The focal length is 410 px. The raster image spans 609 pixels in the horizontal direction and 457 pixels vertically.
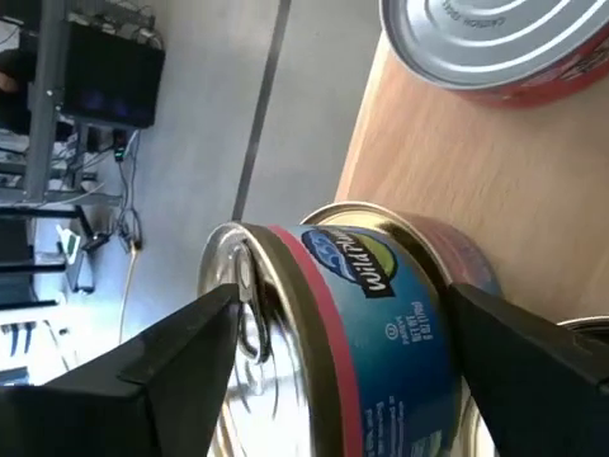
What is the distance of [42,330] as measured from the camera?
11.468 ft

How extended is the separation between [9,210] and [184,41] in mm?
1605

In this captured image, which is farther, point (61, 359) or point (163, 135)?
point (61, 359)

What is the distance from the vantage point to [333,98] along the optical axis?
1.416m

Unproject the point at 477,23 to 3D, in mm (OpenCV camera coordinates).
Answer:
(53, -63, 124)

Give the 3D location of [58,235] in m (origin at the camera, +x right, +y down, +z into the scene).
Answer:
(-1.933, 0.055, 3.250)

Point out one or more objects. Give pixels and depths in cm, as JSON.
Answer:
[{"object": "blue-and-red tin", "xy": [345, 316], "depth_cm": 9.2}]

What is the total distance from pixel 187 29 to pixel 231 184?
0.959m

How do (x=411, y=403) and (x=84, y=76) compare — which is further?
(x=84, y=76)

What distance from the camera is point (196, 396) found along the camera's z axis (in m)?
0.075

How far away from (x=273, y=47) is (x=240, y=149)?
43.0 centimetres

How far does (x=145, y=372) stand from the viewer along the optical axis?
0.061 meters

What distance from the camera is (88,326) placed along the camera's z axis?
3136 mm

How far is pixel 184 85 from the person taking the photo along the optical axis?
215.8 cm

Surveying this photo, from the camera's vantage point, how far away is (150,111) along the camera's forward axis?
2392mm

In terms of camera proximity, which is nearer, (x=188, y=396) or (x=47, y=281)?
(x=188, y=396)

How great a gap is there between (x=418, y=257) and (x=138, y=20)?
281.3 centimetres

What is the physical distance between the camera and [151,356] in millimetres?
66
